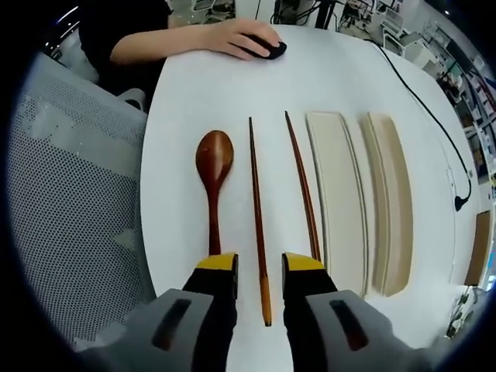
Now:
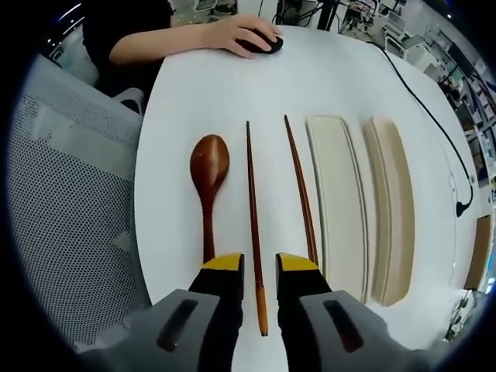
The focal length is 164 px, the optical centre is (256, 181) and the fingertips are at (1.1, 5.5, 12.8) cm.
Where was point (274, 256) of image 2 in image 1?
[280, 255]
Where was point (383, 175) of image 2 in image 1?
[380, 168]
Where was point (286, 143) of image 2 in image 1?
[287, 137]
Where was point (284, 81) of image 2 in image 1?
[284, 80]
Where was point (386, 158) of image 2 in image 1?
[383, 152]
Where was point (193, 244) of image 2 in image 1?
[199, 237]
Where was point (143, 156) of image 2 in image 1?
[149, 152]
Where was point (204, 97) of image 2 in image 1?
[206, 95]
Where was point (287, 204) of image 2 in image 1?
[289, 197]
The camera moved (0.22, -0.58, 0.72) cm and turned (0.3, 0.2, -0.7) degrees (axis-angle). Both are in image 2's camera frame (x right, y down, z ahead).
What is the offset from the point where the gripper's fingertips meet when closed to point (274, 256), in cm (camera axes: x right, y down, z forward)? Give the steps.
Match in image 1: (280, 255)
Lens distortion: small
Corrected for the turn = (280, 255) rotated by (-0.3, -0.2, 0.7) degrees = (279, 256)
Parallax in x = 279 - 274 = 5 px, too small to triangulate
Estimated depth: about 13.9 cm
Right of the camera: about 1.7 cm
Down from the camera: about 6.9 cm
From the fingertips = (right, down, depth) - fingertips = (1.7, 6.9, 13.9) - (1.1, 5.5, 12.8) = (0.6, 1.4, 1.1) cm
Would the fingertips close on that exact spot? maybe
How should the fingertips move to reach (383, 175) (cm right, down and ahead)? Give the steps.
Match in image 1: (380, 168)
Lens distortion: too large to triangulate
Estimated depth: about 15.0 cm
Right of the camera: about 14.8 cm
Down from the camera: about -0.7 cm
From the fingertips = (right, down, depth) - fingertips = (14.8, -0.7, 15.0) - (1.1, 5.5, 12.8) = (13.7, -6.2, 2.2) cm
Would the fingertips close on that exact spot? no
